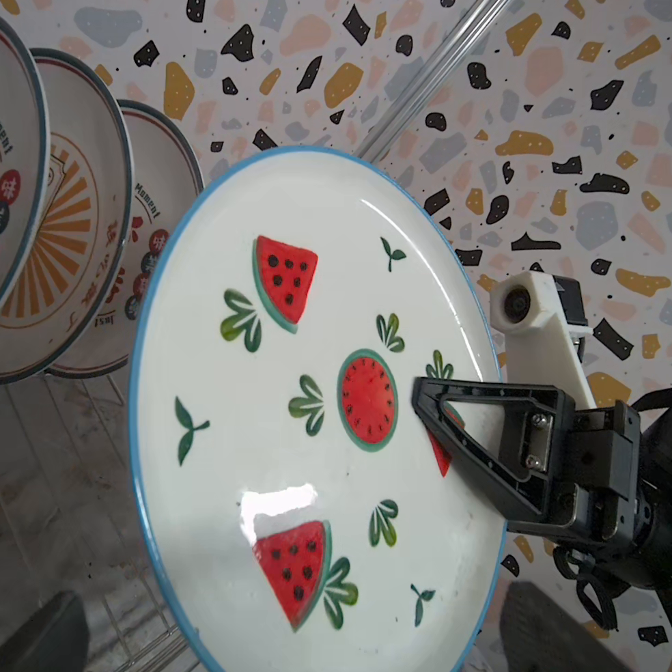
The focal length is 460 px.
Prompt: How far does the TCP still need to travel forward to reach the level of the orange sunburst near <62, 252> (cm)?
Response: About 22.4 centimetres, forward only.

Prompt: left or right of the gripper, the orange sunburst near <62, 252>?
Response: Left, judging by the image.

